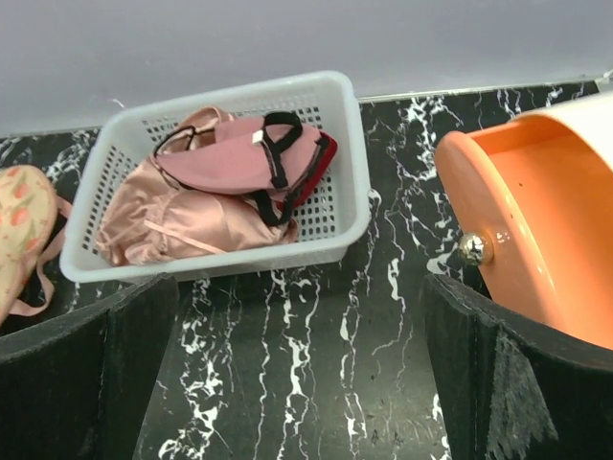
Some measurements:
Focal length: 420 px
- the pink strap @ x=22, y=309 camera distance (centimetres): 52.6
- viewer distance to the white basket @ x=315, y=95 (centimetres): 55.0
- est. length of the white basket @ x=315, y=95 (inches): 13.9
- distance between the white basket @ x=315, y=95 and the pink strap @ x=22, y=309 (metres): 0.468
